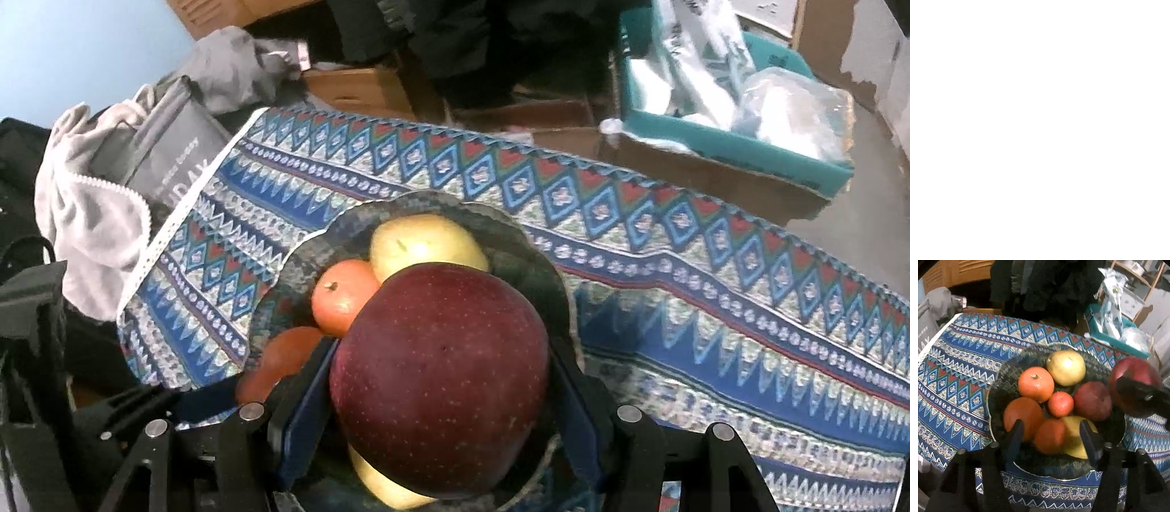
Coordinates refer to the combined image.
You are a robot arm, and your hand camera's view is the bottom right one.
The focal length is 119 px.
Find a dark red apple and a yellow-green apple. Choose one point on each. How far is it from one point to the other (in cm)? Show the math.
Dark red apple: at (1092, 401), depth ≈ 17.6 cm
Yellow-green apple: at (1065, 367), depth ≈ 19.2 cm
Offset in the image plane ≈ 6.8 cm
Depth offset = 19.2 - 17.6 = 1.6 cm
Straight-line distance = √(offset in the image plane² + depth offset²) = √(6.8² + 1.6²) = 7.0 cm
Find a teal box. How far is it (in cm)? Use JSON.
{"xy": [1110, 337], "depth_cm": 38.6}
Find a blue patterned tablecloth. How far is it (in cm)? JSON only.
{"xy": [955, 376], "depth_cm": 20.0}
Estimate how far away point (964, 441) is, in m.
0.155
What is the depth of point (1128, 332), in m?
0.421
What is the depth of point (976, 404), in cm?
19.6
